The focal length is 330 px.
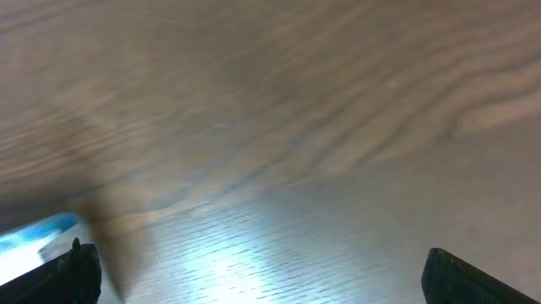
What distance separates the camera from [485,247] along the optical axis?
270mm

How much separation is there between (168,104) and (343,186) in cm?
15.8

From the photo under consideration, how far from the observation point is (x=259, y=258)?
0.920ft

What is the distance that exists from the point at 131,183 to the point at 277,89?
0.147 meters

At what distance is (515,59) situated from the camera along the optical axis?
24.8 centimetres

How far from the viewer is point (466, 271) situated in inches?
3.11

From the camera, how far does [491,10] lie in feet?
0.798

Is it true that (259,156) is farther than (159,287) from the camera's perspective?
No

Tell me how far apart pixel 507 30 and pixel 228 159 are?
0.233 m

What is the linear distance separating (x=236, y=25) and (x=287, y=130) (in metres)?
0.091

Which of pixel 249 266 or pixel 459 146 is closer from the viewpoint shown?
pixel 459 146

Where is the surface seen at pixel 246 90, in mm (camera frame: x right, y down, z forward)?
(-19, -49, 260)

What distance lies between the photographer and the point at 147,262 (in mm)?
286

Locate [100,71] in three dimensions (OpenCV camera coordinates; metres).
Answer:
(-0.139, -0.066, 0.262)

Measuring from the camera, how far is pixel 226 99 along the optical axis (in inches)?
10.29

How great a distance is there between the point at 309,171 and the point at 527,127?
17.0 cm

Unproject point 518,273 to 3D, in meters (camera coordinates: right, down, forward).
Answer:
(0.204, 0.100, 0.272)

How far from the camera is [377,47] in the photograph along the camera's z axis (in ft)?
0.821

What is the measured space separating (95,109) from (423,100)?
0.264 metres

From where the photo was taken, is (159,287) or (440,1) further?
(159,287)

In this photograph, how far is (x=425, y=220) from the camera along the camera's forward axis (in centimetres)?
26.9
